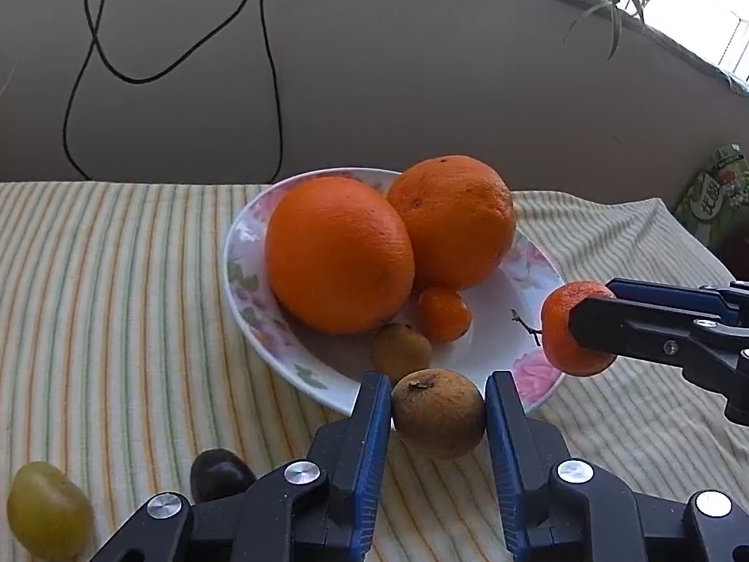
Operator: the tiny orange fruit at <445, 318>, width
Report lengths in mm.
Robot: 27
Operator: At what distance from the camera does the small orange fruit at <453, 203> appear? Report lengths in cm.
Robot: 21.9
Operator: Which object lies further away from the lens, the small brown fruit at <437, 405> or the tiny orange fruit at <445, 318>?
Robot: tiny orange fruit
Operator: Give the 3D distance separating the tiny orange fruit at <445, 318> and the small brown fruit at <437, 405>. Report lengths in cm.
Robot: 10.5
